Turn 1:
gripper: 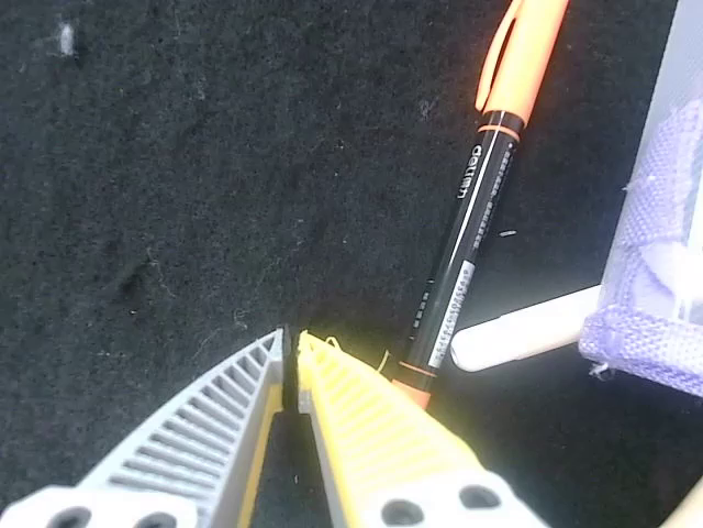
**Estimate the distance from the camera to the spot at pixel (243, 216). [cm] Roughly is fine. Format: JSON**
{"value_cm": 14}

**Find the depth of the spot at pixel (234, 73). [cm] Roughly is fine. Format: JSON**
{"value_cm": 15}

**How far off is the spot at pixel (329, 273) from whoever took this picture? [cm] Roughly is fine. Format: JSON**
{"value_cm": 14}

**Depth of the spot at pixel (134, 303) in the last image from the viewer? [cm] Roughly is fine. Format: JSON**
{"value_cm": 14}

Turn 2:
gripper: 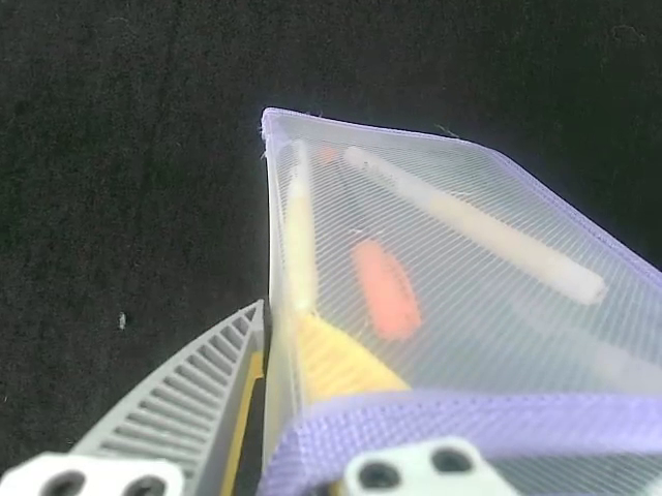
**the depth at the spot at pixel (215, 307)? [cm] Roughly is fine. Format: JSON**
{"value_cm": 25}

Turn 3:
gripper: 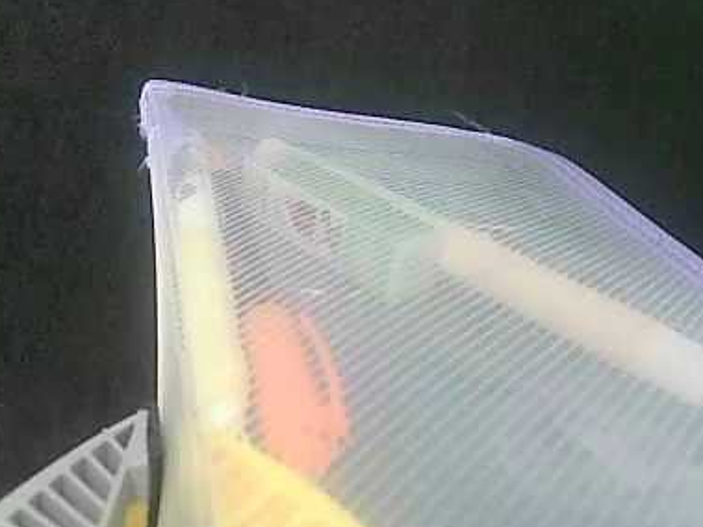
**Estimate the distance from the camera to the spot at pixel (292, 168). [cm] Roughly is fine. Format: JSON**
{"value_cm": 23}

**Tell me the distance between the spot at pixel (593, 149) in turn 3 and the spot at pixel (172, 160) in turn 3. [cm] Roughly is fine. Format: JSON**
{"value_cm": 13}

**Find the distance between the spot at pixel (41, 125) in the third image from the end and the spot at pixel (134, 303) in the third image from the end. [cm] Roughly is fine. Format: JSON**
{"value_cm": 6}

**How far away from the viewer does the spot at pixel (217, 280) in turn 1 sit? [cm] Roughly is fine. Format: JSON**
{"value_cm": 14}

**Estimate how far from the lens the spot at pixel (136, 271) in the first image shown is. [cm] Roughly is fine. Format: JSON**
{"value_cm": 14}

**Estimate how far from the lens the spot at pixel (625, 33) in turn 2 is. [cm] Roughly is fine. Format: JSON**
{"value_cm": 25}

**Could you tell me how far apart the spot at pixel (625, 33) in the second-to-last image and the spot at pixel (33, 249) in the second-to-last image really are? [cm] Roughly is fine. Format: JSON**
{"value_cm": 33}

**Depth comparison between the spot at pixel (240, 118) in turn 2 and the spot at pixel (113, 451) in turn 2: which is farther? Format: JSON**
{"value": "spot at pixel (240, 118) in turn 2"}

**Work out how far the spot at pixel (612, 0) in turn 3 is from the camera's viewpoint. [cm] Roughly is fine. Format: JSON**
{"value_cm": 26}

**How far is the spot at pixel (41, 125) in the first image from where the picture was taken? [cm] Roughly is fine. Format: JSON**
{"value_cm": 14}

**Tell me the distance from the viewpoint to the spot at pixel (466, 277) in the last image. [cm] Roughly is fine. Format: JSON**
{"value_cm": 22}

